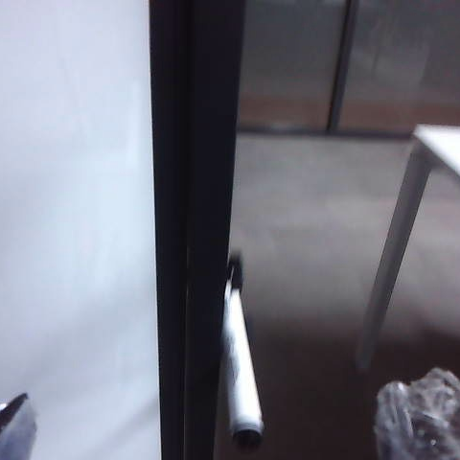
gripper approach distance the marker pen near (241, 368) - 4.2 in
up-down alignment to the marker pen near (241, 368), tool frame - down by 4.6 in
